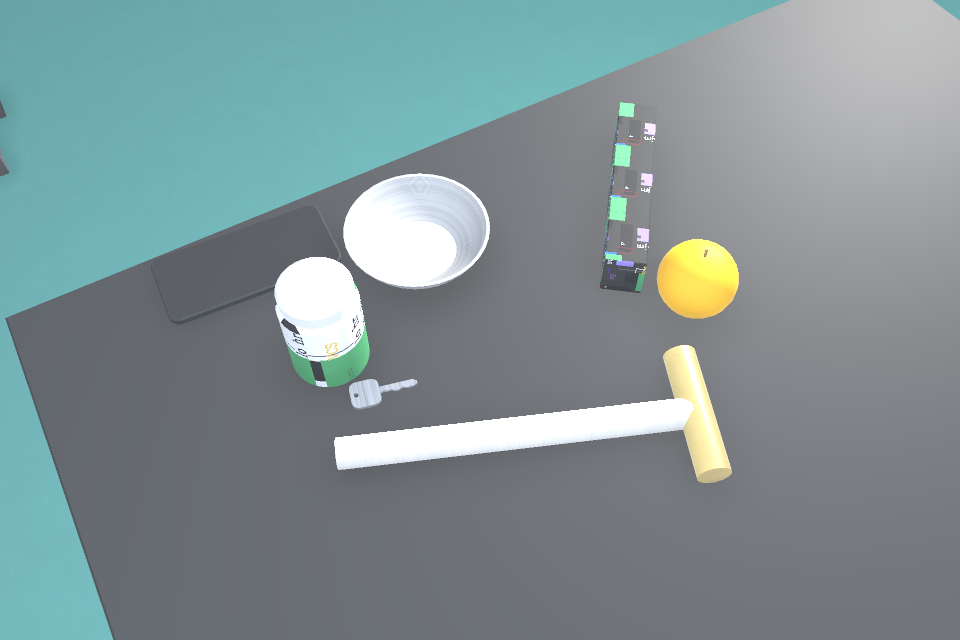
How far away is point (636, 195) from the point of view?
32.20 inches

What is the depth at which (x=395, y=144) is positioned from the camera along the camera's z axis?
7.015ft

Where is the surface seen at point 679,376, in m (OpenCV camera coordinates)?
(0.160, 0.045, 0.735)

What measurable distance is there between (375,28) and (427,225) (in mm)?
1678

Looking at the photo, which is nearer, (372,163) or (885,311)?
(885,311)

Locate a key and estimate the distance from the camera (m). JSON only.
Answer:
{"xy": [373, 392], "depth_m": 0.751}

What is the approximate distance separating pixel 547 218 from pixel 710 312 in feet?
0.602

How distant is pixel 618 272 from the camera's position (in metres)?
0.789

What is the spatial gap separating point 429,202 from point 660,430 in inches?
11.89

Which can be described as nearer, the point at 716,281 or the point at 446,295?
the point at 716,281

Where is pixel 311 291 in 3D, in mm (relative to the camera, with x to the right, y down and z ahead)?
(-126, -21, 687)

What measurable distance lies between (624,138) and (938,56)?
1.302 ft

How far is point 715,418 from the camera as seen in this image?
2.355 ft

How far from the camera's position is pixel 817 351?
776mm

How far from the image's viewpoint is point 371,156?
2117mm

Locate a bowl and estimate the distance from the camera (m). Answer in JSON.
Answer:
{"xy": [416, 231], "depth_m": 0.845}

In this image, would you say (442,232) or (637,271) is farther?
(442,232)

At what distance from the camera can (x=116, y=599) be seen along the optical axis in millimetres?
659

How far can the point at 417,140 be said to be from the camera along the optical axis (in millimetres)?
2145
